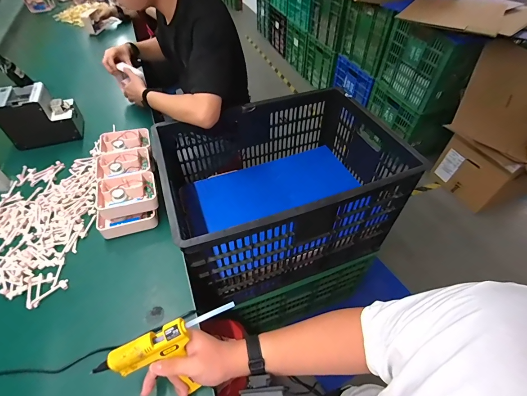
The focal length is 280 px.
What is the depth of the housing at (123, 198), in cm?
66.6
